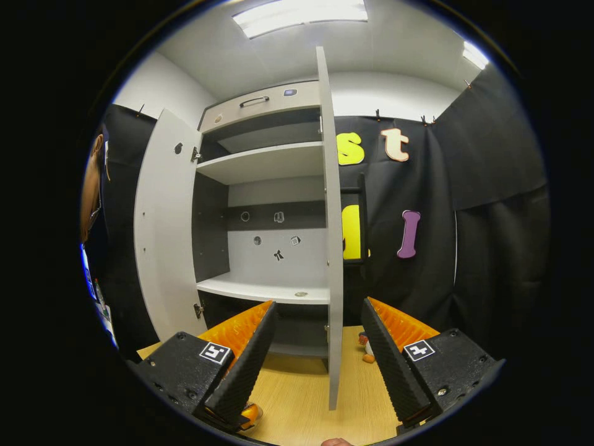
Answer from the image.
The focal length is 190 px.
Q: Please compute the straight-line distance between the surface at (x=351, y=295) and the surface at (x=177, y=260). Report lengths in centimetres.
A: 84.7
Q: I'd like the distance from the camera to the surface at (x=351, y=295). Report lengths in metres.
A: 0.898
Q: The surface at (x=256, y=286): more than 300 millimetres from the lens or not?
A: yes
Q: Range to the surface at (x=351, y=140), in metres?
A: 0.961
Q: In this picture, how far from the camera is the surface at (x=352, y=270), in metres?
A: 0.909
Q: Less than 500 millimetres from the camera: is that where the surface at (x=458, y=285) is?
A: no
